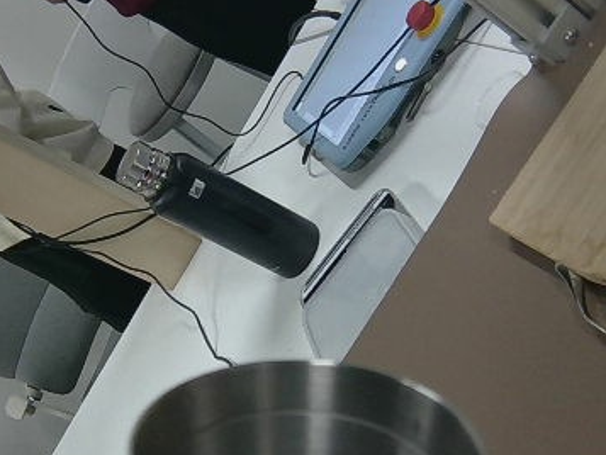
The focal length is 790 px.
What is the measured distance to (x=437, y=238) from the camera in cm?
53.7

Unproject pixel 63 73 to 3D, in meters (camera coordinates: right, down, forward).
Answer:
(-0.602, -0.388, 1.960)

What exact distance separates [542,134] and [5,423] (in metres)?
2.40

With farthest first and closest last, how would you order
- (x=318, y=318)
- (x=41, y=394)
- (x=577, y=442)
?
(x=41, y=394), (x=318, y=318), (x=577, y=442)

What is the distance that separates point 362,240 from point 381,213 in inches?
1.19

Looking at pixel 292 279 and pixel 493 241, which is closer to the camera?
pixel 493 241

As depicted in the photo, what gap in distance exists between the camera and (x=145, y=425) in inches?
8.37

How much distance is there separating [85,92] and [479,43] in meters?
1.41

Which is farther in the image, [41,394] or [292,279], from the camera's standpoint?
[41,394]

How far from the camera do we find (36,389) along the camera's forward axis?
83.83 inches

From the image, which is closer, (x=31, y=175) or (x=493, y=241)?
(x=493, y=241)

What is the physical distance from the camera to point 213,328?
0.99 m

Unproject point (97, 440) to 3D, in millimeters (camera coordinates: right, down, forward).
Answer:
(-306, 318, 1145)

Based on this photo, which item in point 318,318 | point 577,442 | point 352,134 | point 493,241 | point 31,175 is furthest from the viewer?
point 31,175

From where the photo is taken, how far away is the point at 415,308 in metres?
0.52

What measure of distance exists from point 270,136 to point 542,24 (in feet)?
2.09

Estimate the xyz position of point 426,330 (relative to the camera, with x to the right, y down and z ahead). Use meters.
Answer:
(0.078, 0.065, 0.505)

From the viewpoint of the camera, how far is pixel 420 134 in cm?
81.0

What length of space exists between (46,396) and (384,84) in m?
1.68

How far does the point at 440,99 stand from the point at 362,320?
0.26m

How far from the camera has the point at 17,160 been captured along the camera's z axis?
1.02 metres

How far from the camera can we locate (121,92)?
6.681 feet

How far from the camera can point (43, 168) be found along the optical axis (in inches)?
40.73
